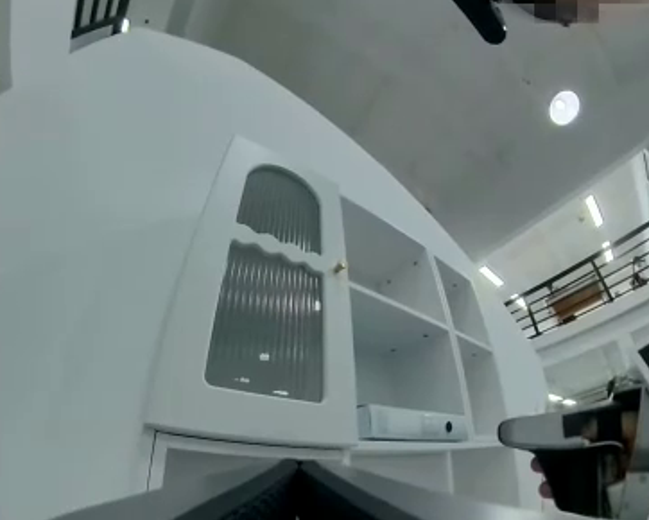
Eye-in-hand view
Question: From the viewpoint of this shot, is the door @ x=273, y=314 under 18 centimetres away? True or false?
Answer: false

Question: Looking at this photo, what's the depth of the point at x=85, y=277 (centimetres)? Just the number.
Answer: 47.9

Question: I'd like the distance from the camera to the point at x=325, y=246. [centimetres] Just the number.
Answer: 57.0

